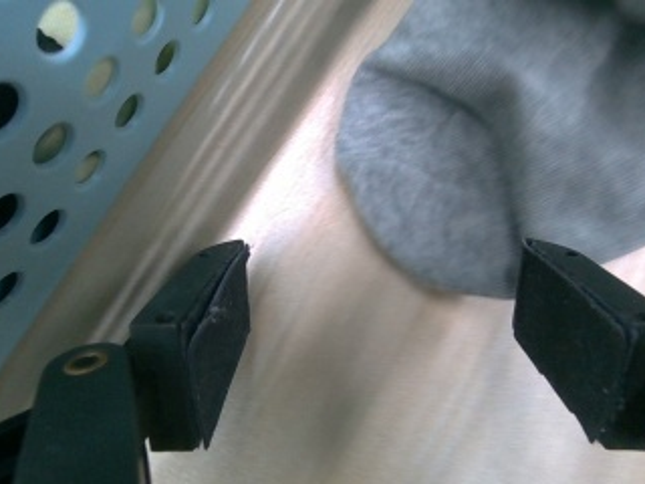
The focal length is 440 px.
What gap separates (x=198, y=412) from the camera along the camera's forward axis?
7.0 centimetres

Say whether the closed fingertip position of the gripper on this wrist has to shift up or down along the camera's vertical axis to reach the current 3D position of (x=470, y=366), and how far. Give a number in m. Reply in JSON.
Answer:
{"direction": "down", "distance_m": 0.028}

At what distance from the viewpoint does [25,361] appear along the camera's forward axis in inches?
4.35

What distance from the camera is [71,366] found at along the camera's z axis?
64 mm

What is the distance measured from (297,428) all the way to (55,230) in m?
0.07

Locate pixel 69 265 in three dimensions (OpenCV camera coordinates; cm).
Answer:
(-6.3, 0.6, 11.2)

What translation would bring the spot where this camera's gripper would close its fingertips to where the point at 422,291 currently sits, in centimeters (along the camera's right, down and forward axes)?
(1.3, 0.7, 0.8)

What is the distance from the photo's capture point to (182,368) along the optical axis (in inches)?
2.64

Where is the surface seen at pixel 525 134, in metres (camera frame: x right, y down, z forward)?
(0.059, -0.031, 0.125)

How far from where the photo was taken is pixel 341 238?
120mm

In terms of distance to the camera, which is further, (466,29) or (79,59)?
(466,29)

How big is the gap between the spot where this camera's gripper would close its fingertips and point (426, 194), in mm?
27

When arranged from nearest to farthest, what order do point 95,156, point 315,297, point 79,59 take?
point 79,59
point 95,156
point 315,297

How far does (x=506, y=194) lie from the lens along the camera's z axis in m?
0.13

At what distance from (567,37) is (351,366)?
0.12 metres

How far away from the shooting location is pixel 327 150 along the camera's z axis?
0.404ft

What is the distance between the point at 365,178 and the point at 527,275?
1.99 inches

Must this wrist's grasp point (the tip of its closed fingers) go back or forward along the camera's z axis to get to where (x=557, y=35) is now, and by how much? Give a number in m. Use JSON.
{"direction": "forward", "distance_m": 0.019}

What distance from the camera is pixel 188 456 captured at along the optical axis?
0.363 feet

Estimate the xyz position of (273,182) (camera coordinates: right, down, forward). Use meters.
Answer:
(-0.013, -0.016, 0.121)

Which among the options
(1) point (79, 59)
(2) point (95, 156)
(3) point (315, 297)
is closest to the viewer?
(1) point (79, 59)

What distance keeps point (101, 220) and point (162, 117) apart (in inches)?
1.21

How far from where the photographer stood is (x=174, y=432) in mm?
70

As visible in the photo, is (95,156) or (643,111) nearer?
(95,156)

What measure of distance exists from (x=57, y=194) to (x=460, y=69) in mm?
109
